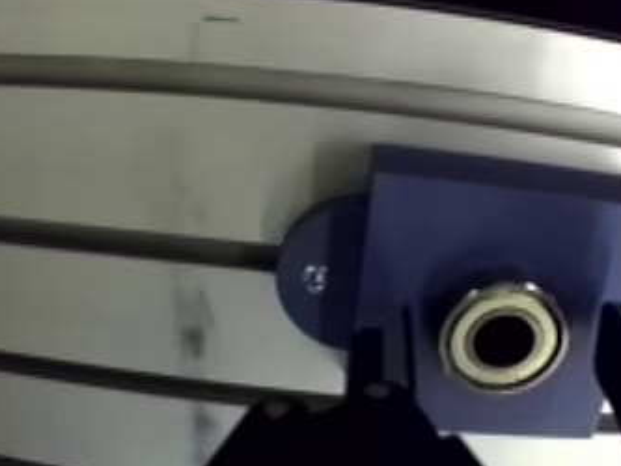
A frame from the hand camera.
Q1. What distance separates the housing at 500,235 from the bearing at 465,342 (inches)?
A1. 1.1

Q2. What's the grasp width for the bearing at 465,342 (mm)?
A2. 30

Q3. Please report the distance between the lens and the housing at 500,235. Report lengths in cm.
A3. 17.5

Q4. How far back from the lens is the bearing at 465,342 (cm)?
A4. 17.8

